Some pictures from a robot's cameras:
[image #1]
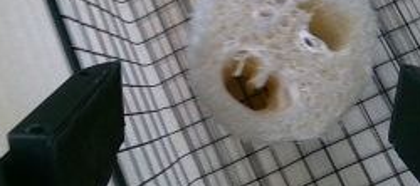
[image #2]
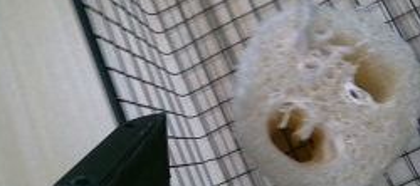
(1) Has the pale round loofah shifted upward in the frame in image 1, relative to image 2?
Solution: yes
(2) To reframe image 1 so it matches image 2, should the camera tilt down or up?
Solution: up
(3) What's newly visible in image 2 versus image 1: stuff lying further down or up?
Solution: up
